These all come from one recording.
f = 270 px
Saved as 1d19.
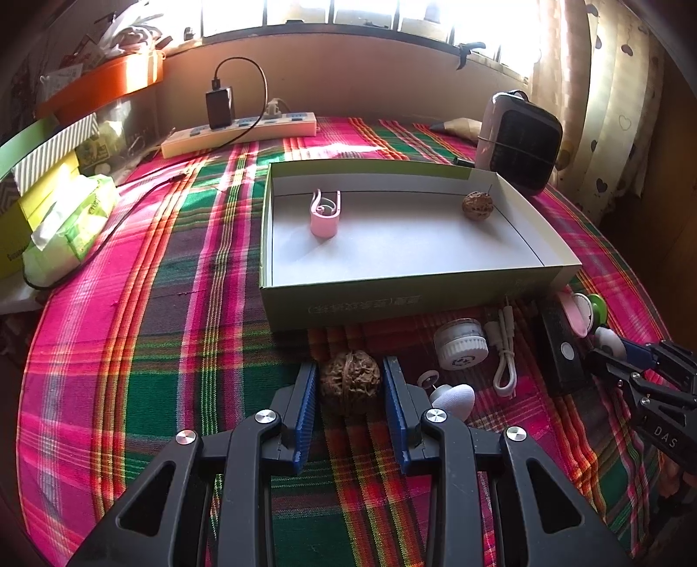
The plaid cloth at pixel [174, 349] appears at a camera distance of 12.9 cm.
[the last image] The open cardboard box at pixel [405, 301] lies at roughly 14.0 cm from the camera.
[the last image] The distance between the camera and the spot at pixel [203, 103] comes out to 39.8 cm.
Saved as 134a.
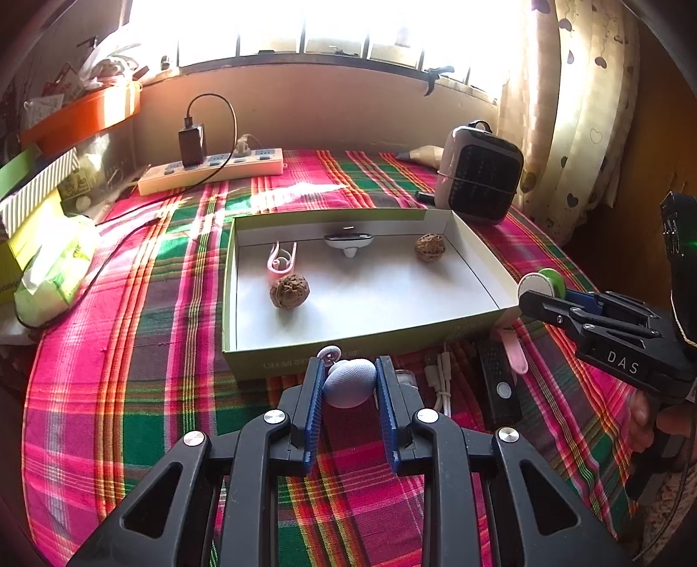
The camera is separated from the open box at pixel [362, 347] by 16.3 cm.
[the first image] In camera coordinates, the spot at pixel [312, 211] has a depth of 18.4 cm.
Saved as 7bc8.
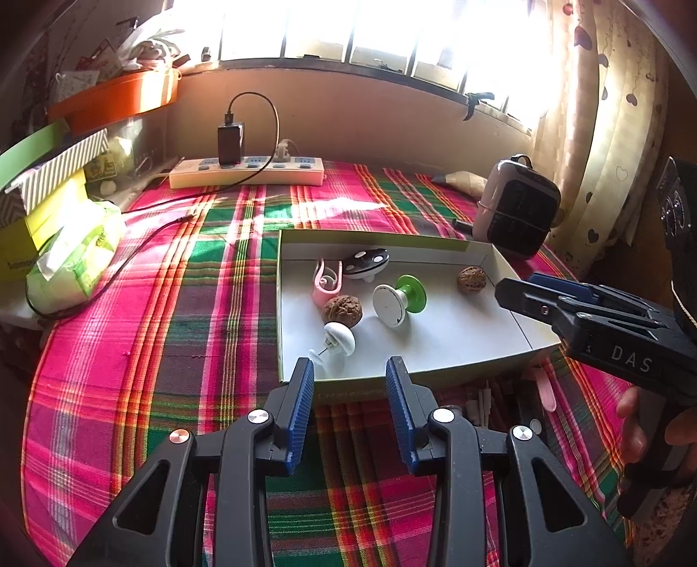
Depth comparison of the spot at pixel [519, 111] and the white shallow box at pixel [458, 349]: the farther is the spot at pixel [519, 111].
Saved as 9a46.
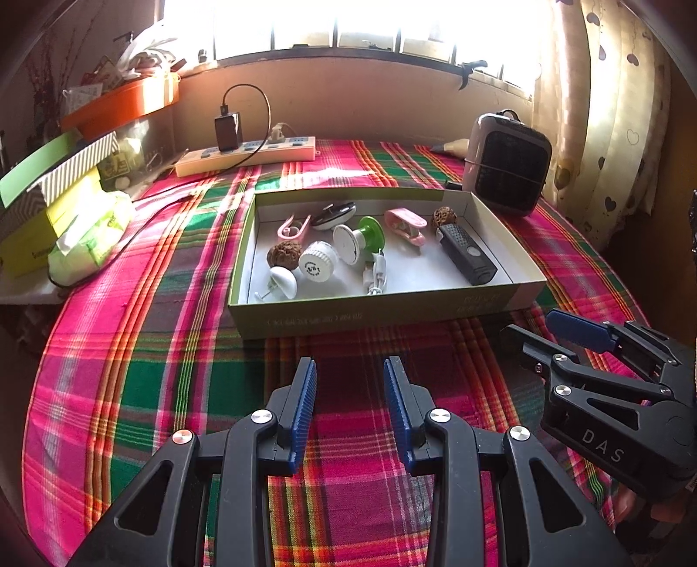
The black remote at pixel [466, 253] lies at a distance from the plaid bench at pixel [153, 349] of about 26.2 cm.
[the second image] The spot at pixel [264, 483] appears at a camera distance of 5.0 cm.
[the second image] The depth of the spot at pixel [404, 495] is 12.2 cm.
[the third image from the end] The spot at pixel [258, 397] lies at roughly 15.5 cm from the camera.
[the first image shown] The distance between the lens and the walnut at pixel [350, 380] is 10.4 cm.
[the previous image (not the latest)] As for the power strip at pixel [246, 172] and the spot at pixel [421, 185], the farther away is the spot at pixel [421, 185].
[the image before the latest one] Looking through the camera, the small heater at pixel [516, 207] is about 28.8 cm away.
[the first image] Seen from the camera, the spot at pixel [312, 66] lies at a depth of 40.2 cm.
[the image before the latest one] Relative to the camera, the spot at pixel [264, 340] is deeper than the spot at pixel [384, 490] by 5.9 cm.
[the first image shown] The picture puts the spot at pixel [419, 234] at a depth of 20.7 cm.
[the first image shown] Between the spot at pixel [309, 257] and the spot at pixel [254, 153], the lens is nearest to the spot at pixel [309, 257].
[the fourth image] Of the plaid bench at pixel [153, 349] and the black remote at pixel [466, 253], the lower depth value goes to the plaid bench.
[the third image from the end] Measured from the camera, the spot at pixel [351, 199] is 34.6 cm away.
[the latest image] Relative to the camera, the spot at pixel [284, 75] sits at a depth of 42.6 cm.
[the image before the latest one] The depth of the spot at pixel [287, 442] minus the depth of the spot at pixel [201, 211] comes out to -22.5 cm.
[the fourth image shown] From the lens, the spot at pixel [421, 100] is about 48.1 cm away.
